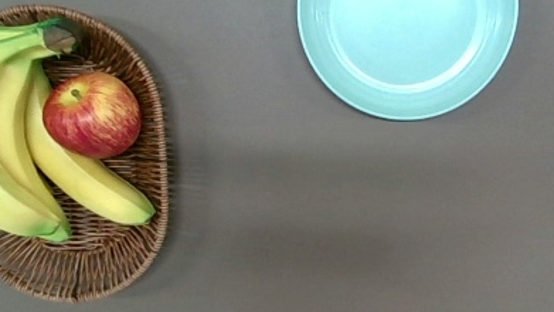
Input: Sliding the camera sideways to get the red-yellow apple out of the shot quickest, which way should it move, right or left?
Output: right
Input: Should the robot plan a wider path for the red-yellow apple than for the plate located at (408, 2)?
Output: no
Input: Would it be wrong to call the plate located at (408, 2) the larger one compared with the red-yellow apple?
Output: no
